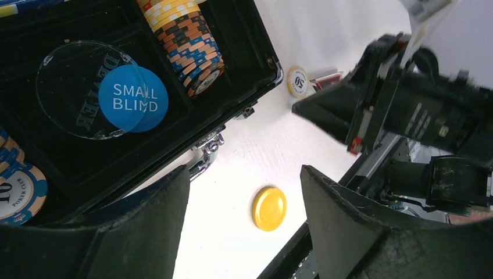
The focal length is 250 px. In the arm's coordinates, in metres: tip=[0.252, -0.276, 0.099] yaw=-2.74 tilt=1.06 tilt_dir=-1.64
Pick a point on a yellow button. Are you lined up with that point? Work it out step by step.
Yellow button: pixel (269, 209)
Spot straight below the gripper: (180, 161)
Gap right in the image ≈ 0.105 m
Gap up in the image ≈ -0.061 m
Image right, in the arm's axes = (cos(yaw), sin(yaw)) = (cos(-2.74), sin(-2.74)) = (-0.920, -0.391)
Image up, in the arm's axes = (-sin(yaw), cos(yaw)) = (0.391, -0.920)
Move = gap right * image right + gap up * image up = 0.105 * (-0.920, -0.391) + (-0.061) * (0.391, -0.920) = (-0.120, 0.015) m
Goal = tip + move = (0.252, -0.276) + (-0.120, 0.015) = (0.132, -0.261) m
Distance to move = sqrt((-0.120)^2 + 0.015^2) = 0.121 m
Lined up (within 0.02 m)? 0.121 >= 0.02, so no
